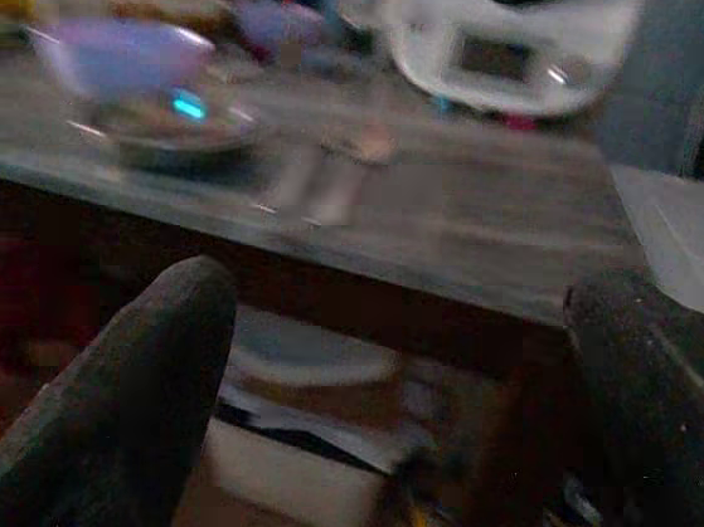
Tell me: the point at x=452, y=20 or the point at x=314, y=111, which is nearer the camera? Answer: The point at x=314, y=111
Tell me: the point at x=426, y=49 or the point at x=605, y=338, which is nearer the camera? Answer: The point at x=605, y=338
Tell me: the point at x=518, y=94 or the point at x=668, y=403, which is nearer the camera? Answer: The point at x=668, y=403
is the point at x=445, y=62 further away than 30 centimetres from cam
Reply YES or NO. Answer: YES
